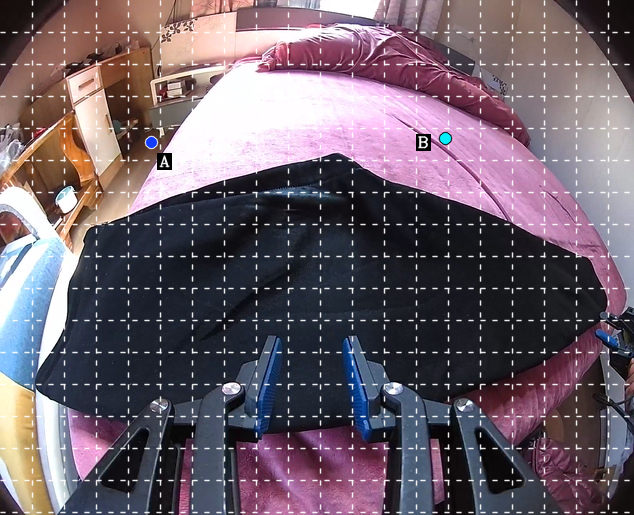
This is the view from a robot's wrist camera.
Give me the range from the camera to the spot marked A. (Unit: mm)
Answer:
1191 millimeters.
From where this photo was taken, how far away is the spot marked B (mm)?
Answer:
434 millimeters.
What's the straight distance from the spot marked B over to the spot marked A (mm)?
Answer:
1669 millimeters.
